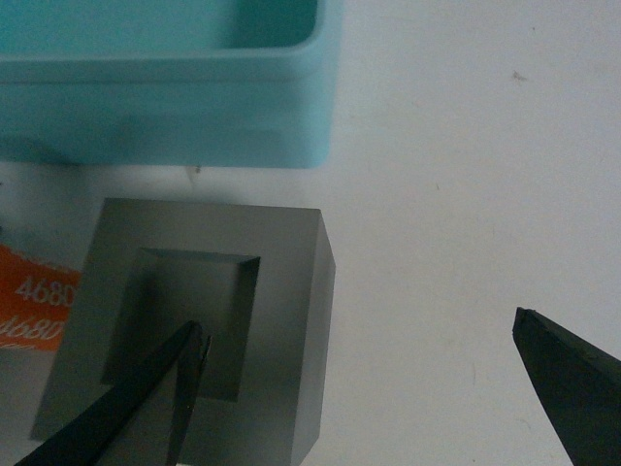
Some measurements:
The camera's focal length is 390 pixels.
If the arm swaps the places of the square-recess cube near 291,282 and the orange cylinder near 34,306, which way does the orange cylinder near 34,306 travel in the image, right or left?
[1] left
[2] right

[2] right

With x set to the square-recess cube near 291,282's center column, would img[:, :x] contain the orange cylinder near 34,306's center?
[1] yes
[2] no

[1] yes

